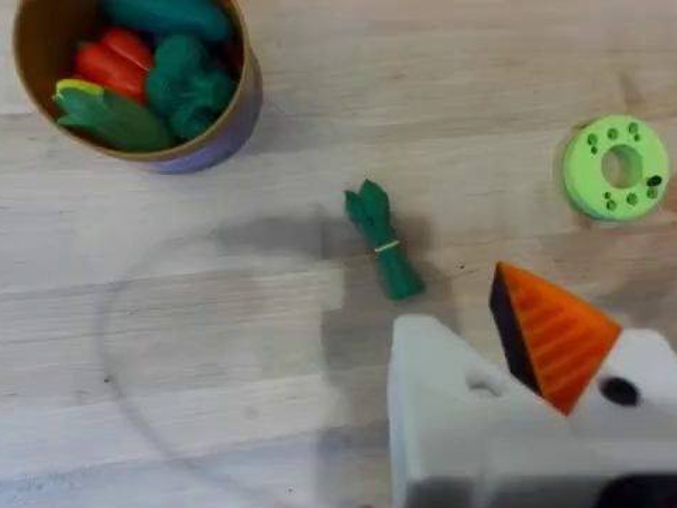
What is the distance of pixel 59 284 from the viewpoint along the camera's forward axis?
1.356 ft

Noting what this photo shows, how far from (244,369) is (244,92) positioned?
0.213 metres

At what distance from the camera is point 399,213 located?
1.409ft

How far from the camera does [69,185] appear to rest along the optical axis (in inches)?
16.39

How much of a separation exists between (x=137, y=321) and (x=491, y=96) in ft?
1.138

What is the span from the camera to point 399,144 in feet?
1.418

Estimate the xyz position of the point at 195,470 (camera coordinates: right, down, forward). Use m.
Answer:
(-0.112, 0.171, 0.412)

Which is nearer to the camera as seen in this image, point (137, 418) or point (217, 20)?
point (217, 20)

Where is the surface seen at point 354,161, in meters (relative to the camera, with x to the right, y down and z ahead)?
(0.014, -0.077, 0.429)

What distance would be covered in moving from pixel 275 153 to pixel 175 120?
0.306 feet

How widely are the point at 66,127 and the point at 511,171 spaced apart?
1.094 feet

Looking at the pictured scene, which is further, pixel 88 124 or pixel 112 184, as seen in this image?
pixel 112 184

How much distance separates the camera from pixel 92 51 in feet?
1.168

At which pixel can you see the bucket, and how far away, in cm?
(227, 129), 34.9 cm

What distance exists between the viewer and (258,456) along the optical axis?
415mm

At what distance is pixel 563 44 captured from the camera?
1.454 feet

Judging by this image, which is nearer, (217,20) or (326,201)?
(217,20)

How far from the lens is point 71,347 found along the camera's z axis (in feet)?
1.350
